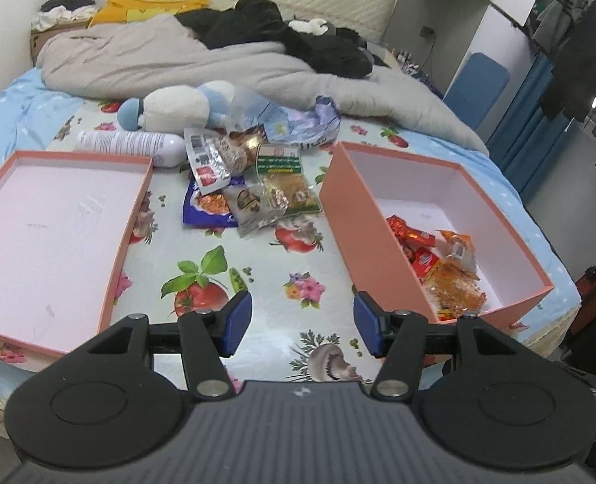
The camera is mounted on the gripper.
### So how far away from us is the deep pink box seen at (349,212) in this picture? Reply in plain English.
About 44.6 cm.

### How far back from the lens is the surface at (140,212)? Reply in plain English.
About 42.0 cm from the camera.

### How far does the shallow lid seen at (138,200) lie from the point of view of this shot? Reply in plain English.
The camera is 39.7 cm from the shallow lid seen at (138,200).

### Distance from camera: which is greater, the surface at (393,257) or the surface at (416,40)? Reply in plain English.
The farther one is the surface at (416,40).

### The surface at (414,146) and the surface at (118,330): which one is nearer to the camera? Reply in plain English.
The surface at (118,330) is closest.

### what's the real distance the surface at (393,257) to the deep pink box seen at (349,212)
Reply in plain English.
It comes to 12.4 cm.

### Is the surface at (325,13) less than 400 cm out from the lens? (Y/N)
Y

### Checking: how far is the surface at (503,235) from my camera right now? Reply in plain English.
About 47.9 cm.

